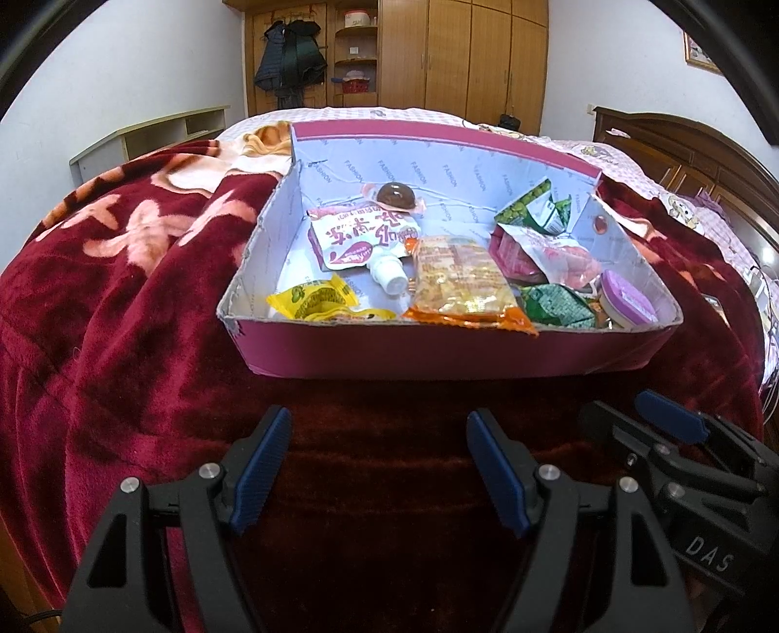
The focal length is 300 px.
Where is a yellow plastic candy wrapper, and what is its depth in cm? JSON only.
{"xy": [301, 300], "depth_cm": 16.0}
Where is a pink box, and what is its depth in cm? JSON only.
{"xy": [466, 172], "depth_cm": 21.7}
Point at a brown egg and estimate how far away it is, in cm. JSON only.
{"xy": [396, 194], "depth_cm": 19.6}
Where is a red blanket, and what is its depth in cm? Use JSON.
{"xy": [122, 377], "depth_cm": 12.0}
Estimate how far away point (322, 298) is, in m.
0.16
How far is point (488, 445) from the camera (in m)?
0.09
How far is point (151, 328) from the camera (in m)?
0.14
